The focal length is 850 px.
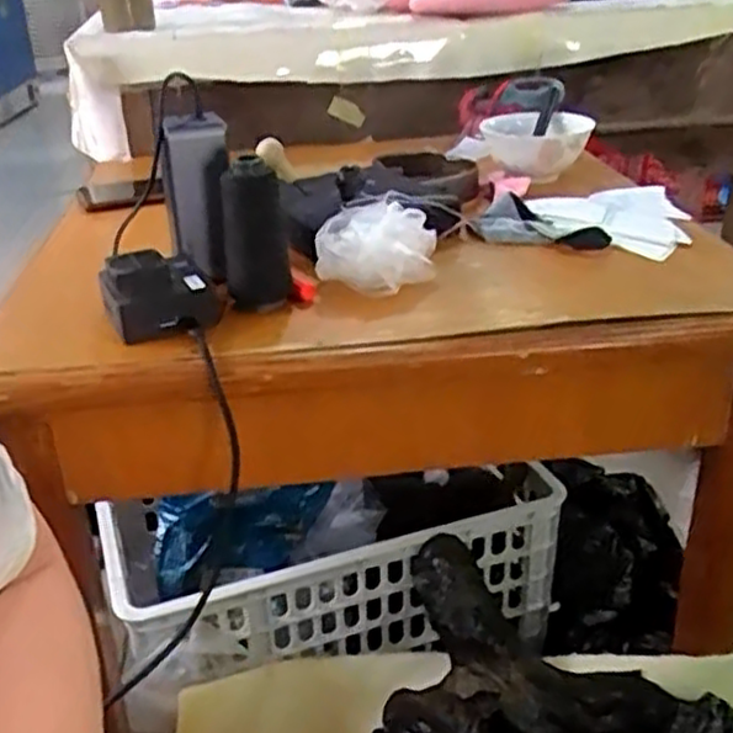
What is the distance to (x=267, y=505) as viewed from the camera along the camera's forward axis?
0.90 metres

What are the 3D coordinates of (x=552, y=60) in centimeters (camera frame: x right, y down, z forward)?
(25.6, -42.0, 116.2)

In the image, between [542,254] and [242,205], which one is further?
[542,254]

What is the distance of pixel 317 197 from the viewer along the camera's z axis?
798 millimetres

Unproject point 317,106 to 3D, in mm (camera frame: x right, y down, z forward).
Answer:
(-71, -376, 1220)

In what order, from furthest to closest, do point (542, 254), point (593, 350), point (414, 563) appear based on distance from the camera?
point (414, 563) > point (542, 254) > point (593, 350)

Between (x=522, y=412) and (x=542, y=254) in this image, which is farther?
(x=542, y=254)

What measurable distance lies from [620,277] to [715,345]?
0.10m

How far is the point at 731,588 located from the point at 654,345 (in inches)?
10.42

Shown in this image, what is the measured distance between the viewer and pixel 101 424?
0.59 meters

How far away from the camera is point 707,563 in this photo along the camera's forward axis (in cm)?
71.9

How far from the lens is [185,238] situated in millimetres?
660

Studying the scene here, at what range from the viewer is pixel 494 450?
2.084 feet

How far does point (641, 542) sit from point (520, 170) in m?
0.49

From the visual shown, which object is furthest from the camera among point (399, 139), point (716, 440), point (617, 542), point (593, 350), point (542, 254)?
point (399, 139)

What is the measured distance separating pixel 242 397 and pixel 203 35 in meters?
0.73

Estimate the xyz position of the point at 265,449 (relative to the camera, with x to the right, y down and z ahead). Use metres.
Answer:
(-0.072, 0.059, 0.604)

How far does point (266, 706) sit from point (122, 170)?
2.260 feet

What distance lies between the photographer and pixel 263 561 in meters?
0.91

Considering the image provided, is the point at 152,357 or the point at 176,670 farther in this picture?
the point at 176,670

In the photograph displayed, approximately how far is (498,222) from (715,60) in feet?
1.79

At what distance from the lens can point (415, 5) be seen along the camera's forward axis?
122.8cm

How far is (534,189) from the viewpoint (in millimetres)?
876
